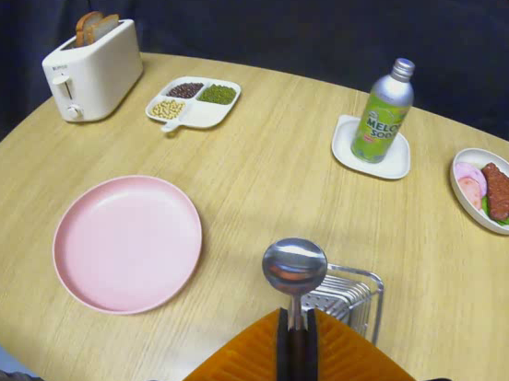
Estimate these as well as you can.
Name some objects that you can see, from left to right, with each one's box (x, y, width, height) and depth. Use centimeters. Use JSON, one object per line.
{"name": "white toaster", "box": [41, 19, 101, 103], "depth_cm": 38.5}
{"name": "pink plate", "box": [53, 175, 149, 140], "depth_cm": 32.6}
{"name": "bread slice", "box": [76, 11, 27, 36], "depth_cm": 36.1}
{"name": "white divided plate", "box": [145, 76, 97, 52], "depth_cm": 49.3}
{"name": "white divided plate", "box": [331, 115, 79, 64], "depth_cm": 48.0}
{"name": "green bottle", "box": [351, 58, 63, 105], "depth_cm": 37.7}

